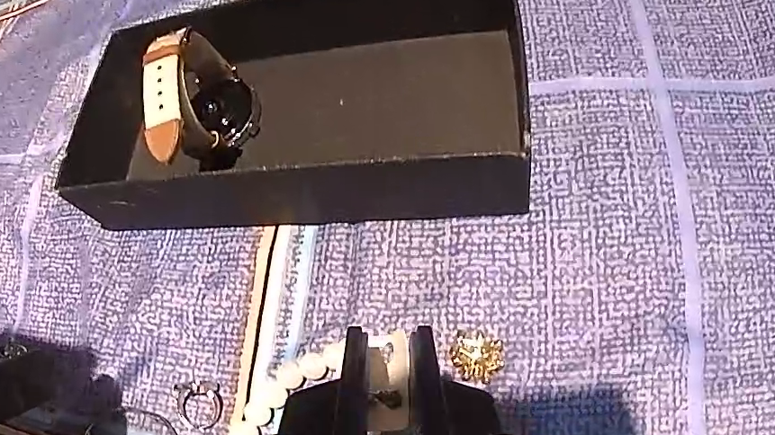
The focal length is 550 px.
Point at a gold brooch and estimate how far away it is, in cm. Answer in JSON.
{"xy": [477, 354], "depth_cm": 18.5}
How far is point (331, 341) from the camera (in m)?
0.201
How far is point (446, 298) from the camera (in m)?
0.197
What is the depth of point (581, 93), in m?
0.219
